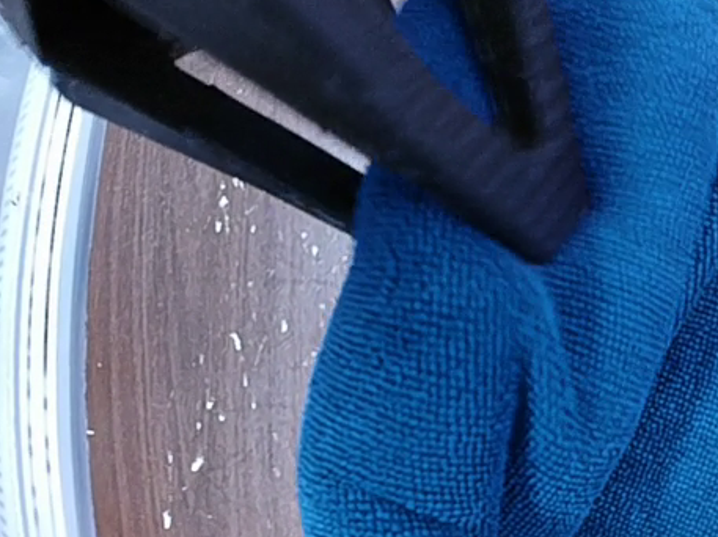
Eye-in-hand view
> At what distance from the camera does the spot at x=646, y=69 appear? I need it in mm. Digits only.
76
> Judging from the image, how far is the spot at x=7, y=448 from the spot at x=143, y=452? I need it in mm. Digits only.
184
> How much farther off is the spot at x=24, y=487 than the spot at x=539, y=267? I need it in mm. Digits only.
189
